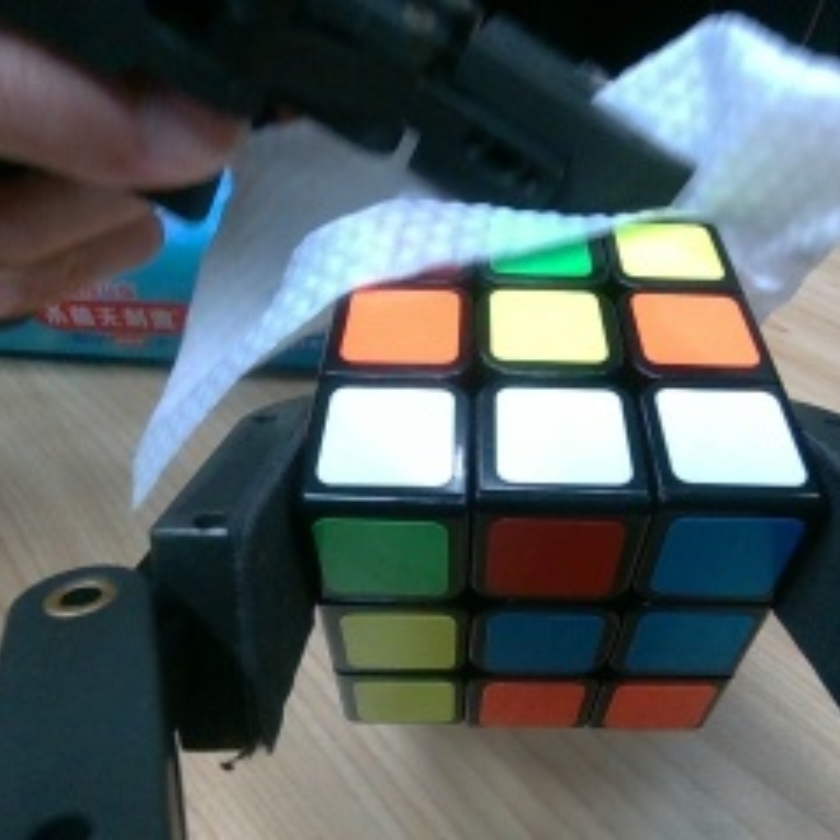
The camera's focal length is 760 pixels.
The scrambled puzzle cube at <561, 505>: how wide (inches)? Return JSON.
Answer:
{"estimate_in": 2.2}
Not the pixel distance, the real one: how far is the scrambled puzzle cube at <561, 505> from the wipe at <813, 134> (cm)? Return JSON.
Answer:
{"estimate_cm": 7.7}
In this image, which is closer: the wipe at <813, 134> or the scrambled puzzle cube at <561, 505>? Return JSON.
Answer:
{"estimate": "scrambled puzzle cube"}
